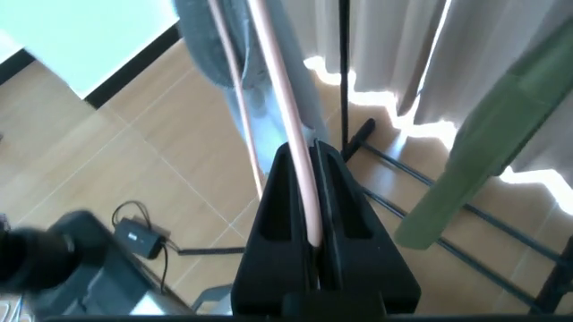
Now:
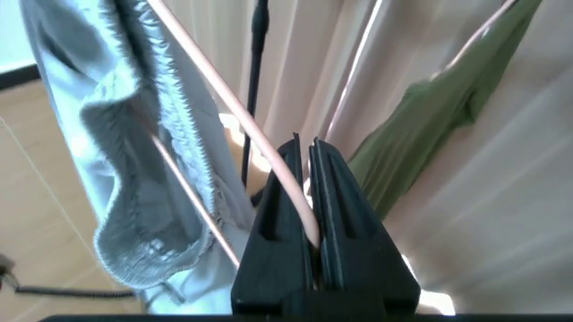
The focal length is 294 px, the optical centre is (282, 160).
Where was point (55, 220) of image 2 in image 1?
[186, 194]
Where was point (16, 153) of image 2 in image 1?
[141, 144]
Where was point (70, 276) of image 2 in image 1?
[211, 238]
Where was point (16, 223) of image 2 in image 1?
[160, 201]
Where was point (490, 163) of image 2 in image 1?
out of view
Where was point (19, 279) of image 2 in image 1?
[177, 244]
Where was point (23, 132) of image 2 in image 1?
[140, 126]
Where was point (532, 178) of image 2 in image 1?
out of view
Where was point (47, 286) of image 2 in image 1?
[197, 248]
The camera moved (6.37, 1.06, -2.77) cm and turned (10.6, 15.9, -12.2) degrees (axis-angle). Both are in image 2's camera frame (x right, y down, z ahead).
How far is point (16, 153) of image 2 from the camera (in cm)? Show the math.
Match in image 1: (141, 144)
Lens distortion: small
With the camera's turn undone = (141, 144) rotated by (-10.6, -15.9, 12.2) degrees = (25, 155)
Parallax in x = 25 - 16 = 9 px, too small to triangulate
Depth by eye ~ 119.4 cm
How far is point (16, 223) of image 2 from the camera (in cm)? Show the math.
Match in image 1: (160, 201)
Lens distortion: small
With the camera's turn undone = (160, 201) rotated by (-10.6, -15.9, 12.2) degrees = (27, 228)
Parallax in x = 27 - 16 = 11 px
Pixels from centre = 27 - 282 = -255 px
Depth = (focal length * move right - pixels from centre * move ahead) / parallax = (294 * 6.37 - (-255) * (-2.77)) / 11 = (1872.78 - 706.35) / 11 = 1166.43 / 11 = 106.0 cm
